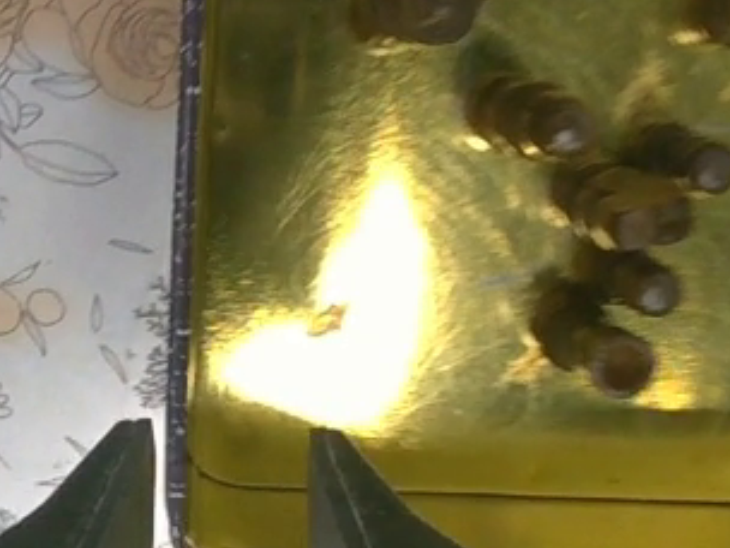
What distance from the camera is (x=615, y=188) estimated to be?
206 mm

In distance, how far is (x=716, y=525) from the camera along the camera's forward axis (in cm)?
23.6

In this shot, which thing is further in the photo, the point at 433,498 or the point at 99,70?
the point at 433,498

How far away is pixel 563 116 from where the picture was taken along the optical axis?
7.55 inches

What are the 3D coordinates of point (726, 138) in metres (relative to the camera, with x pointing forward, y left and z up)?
(0.228, -0.075, 0.028)

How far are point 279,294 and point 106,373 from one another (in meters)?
0.043

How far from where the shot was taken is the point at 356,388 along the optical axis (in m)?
0.230

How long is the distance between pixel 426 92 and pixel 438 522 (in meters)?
0.093

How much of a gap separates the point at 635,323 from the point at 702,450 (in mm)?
35

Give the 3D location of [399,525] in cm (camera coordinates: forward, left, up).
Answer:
(10.3, -0.3, -2.5)

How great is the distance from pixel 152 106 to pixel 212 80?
0.048 feet

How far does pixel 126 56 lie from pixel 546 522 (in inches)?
5.38

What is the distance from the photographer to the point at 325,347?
22.8 centimetres

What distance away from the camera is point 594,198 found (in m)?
0.210

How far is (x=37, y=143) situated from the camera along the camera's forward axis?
0.214 metres

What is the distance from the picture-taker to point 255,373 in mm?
226

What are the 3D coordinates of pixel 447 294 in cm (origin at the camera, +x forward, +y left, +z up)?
(22.9, -1.7, -0.5)

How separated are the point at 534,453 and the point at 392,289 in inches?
1.99

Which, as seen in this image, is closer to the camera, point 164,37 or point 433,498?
point 164,37

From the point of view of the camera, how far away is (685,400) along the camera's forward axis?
0.242m
